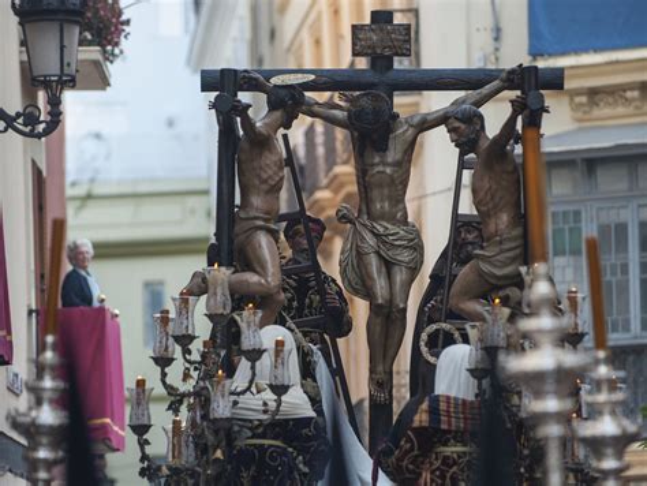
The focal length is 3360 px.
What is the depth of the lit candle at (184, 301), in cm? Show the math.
Edge pixels: (181, 289), (188, 311)
True size: about 12.7 cm
Size in the image = sqrt((188 - 181)^2 + (311 - 289)^2) = 23 px
Depth = focal length * true size / size in the image = 3360 * 12.7 / 23 = 1855.3 cm
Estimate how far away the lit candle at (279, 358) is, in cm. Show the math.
Edge pixels: (278, 337), (278, 386)
True size: about 26.6 cm
Size in the image = 386 - 337 = 49 px
Depth = focal length * true size / size in the image = 3360 * 26.6 / 49 = 1824.0 cm
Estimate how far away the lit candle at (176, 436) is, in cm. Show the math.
Edge pixels: (177, 416), (175, 462)
True size: about 27.0 cm
Size in the image = sqrt((177 - 175)^2 + (462 - 416)^2) = 46 px
Depth = focal length * true size / size in the image = 3360 * 27.0 / 46 = 1972.2 cm
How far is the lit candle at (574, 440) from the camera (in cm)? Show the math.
Edge pixels: (574, 412), (575, 460)
True size: about 27.2 cm
Size in the image = sqrt((575 - 574)^2 + (460 - 412)^2) = 48 px
Depth = focal length * true size / size in the image = 3360 * 27.2 / 48 = 1904.0 cm
